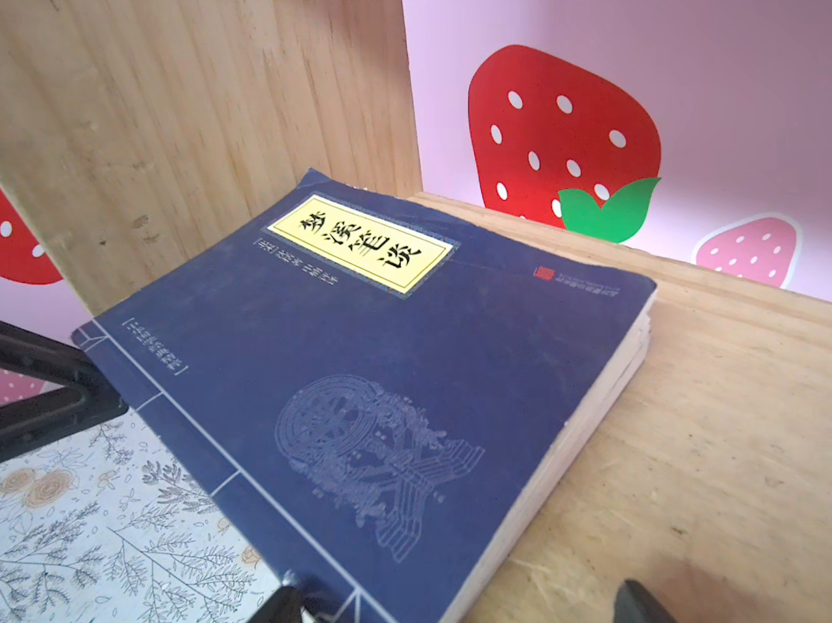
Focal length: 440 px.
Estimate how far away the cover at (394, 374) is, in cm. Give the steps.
Physical size ≈ 12.9 cm
Edges: (229, 518), (539, 250)
Size in pixels = √((539 - 229)² + (518 - 250)²) = 410 px
Distance from the camera = focal length × physical size / size in pixels = 440 × 12.9 / 410 = 13.8 cm
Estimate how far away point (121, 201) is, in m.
0.18
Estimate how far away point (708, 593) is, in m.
0.11
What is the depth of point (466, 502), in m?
0.10
